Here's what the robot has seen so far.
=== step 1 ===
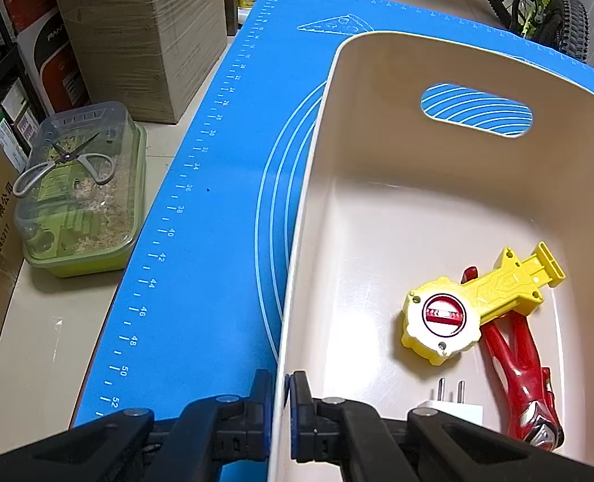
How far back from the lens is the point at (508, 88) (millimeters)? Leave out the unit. 237
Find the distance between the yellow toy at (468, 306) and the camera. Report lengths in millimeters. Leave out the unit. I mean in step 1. 224
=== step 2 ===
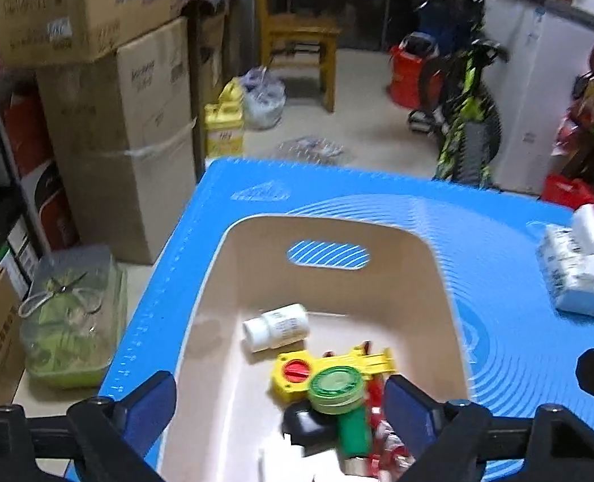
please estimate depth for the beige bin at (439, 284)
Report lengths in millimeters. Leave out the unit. 356
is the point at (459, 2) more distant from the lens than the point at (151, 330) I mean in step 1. Yes.
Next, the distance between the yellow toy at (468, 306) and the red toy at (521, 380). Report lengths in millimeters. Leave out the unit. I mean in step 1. 56
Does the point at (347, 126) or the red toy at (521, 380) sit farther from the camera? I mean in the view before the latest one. point at (347, 126)
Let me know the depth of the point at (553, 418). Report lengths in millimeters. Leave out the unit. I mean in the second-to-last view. 193
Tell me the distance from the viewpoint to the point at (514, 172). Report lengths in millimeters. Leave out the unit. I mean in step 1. 281
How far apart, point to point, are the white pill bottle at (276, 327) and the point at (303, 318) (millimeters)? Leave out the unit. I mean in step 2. 28
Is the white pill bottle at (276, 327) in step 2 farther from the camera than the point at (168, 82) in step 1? No.
